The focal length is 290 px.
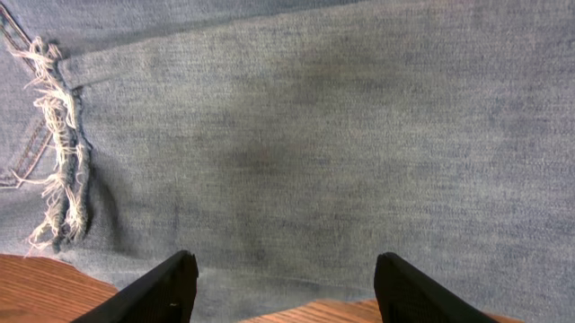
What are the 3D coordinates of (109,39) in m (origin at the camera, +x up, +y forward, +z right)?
(0.077, 0.185, -0.113)

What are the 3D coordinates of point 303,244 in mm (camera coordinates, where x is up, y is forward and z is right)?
(-59, 203, 13)

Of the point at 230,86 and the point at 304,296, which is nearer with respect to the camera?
the point at 230,86

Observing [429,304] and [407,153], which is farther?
[407,153]

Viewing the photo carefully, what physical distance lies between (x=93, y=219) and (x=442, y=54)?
0.259 m

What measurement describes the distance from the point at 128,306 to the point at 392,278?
6.6 centimetres

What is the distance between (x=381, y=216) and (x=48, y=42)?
0.247 m

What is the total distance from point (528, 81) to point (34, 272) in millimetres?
367

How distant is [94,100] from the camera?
194 millimetres

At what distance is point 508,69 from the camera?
0.173m

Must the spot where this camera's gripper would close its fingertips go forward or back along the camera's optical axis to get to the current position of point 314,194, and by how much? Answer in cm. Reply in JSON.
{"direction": "forward", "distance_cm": 10.1}

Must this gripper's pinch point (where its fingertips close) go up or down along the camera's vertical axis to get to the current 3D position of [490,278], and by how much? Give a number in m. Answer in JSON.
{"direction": "down", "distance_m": 0.047}

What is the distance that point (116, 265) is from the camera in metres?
0.215

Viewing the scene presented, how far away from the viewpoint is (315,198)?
0.196 m

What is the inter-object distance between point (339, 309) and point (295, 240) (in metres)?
0.062

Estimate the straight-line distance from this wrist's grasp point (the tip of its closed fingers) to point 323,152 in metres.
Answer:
0.106

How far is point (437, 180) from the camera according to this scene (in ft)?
0.618

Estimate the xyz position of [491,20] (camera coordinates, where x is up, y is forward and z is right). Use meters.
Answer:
(0.082, 0.169, 0.121)

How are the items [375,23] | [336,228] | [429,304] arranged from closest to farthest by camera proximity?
[429,304] < [375,23] < [336,228]

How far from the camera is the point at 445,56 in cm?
17.5

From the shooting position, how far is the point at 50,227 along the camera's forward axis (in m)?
0.205

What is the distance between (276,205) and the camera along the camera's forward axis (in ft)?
0.652

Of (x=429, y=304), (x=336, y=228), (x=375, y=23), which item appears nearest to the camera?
(x=429, y=304)

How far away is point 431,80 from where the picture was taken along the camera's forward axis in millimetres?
177

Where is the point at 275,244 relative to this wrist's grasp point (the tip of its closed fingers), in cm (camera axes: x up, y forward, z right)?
(-2.4, 10.9, -0.6)

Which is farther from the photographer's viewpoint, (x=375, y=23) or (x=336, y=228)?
(x=336, y=228)

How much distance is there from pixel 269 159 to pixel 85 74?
0.134 metres
